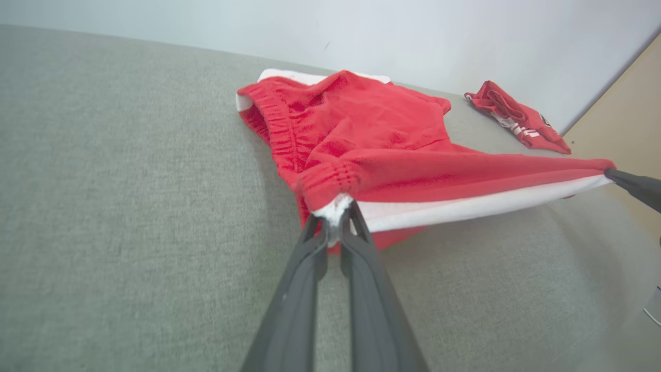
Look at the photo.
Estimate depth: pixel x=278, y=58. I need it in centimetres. 55.6 centimetres.
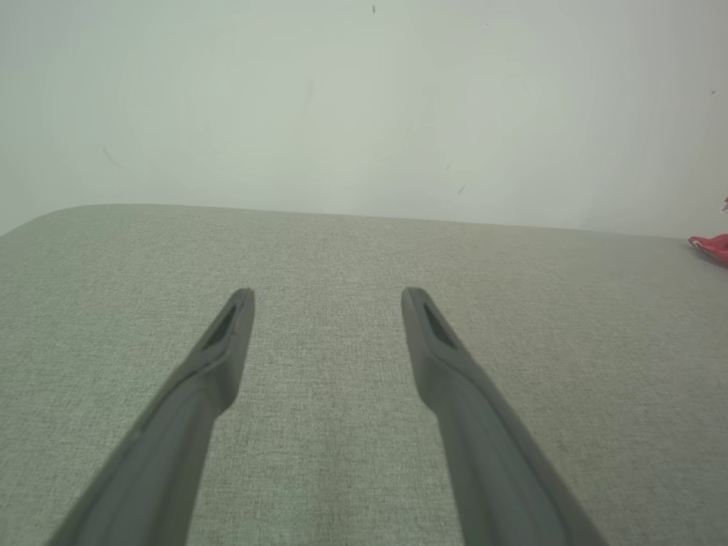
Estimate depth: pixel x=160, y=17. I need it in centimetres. 49.8 centimetres.
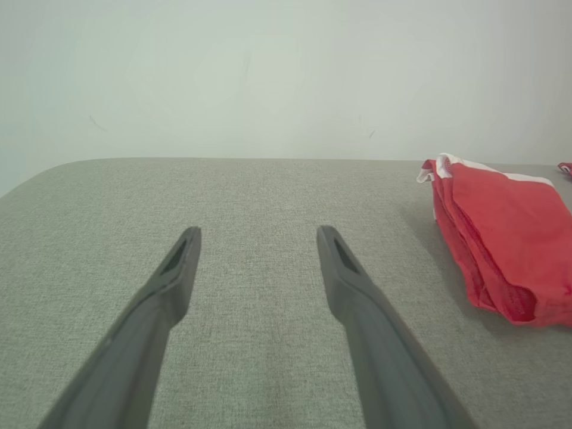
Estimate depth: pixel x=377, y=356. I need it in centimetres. 6.6 centimetres.
